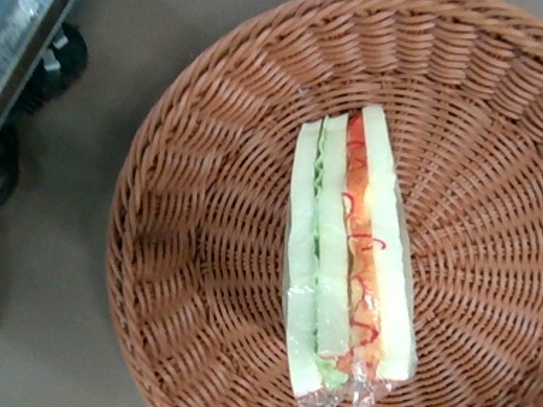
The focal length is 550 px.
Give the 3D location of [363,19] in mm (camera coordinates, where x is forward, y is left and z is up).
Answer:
(272, -45, 90)

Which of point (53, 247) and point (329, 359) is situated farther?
point (53, 247)

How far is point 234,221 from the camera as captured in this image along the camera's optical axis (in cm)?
32.9

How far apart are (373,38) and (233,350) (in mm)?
201

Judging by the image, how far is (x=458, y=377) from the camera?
0.316 m

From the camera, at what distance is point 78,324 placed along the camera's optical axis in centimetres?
36.7

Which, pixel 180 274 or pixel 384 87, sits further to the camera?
pixel 180 274

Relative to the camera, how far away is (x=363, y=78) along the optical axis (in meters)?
0.307

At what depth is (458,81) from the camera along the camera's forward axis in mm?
296

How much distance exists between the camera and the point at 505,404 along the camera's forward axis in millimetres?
309

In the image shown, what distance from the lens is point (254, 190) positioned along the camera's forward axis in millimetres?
324

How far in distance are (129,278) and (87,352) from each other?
101 millimetres

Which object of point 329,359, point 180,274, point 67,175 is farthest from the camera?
point 67,175

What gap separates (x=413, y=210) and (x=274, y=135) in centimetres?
9.0

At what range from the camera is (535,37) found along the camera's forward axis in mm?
255

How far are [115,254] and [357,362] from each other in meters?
0.152

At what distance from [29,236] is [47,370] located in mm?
92

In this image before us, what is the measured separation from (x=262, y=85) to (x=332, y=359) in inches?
6.19

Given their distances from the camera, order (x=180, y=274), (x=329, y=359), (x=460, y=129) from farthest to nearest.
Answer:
(x=180, y=274) → (x=460, y=129) → (x=329, y=359)

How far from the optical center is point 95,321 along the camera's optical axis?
0.364 metres

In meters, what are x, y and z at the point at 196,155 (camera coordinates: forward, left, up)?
(0.314, 0.041, 0.026)

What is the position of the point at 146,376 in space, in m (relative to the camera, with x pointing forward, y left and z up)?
(0.304, 0.068, -0.096)

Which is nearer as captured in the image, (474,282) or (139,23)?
(474,282)
